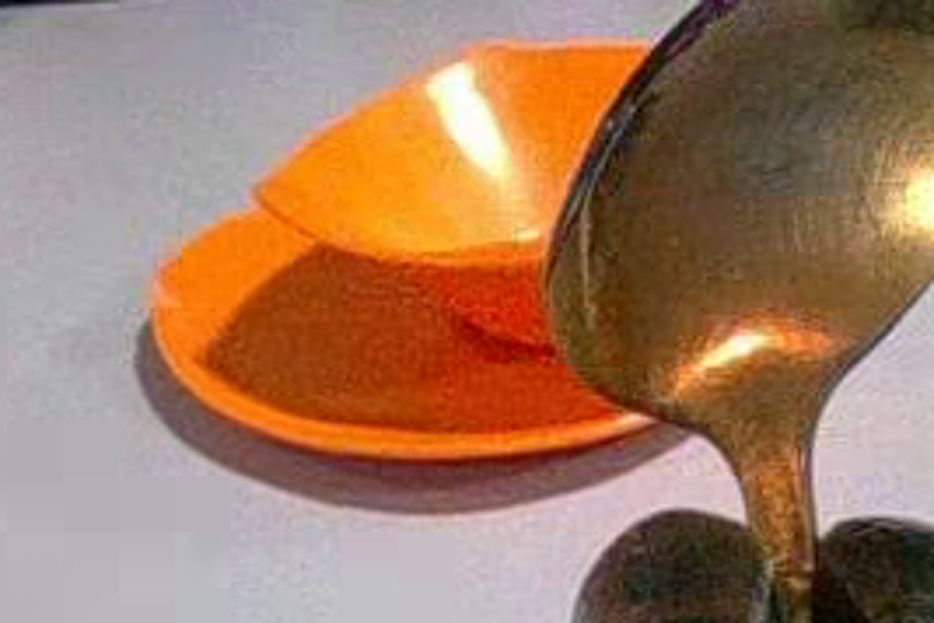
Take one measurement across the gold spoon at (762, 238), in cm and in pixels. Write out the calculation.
Actual size ≈ 3.1 cm
Endpoints: (582, 156), (909, 306)
Apparent size = √((909 − 582)² + (306 − 156)²) = 360 px
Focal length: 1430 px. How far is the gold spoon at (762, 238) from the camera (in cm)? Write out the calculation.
Depth = focal length × actual size / apparent size = 1430 × 3.1 / 360 = 12.3 cm
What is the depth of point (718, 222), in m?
0.12
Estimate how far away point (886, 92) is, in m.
0.12
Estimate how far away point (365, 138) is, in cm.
45.9
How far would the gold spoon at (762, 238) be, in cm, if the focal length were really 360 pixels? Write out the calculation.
Depth = focal length × actual size / apparent size = 360 × 3.1 / 360 = 3.1 cm
